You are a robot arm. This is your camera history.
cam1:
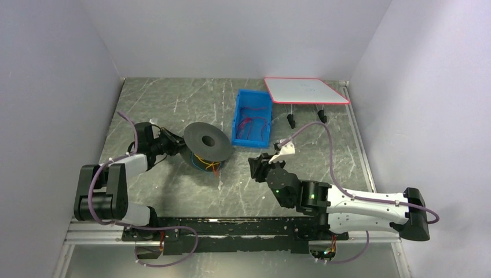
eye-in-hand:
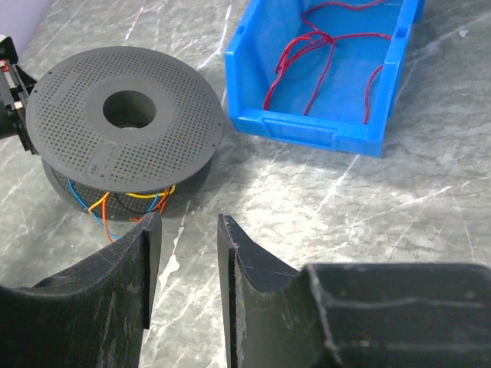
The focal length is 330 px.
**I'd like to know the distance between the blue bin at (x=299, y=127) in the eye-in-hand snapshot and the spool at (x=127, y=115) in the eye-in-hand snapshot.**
I'd say 190 millimeters.

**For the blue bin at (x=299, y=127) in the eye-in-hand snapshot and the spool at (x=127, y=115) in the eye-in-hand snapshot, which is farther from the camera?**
The spool is further.

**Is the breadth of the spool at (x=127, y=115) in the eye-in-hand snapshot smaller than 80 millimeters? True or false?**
false

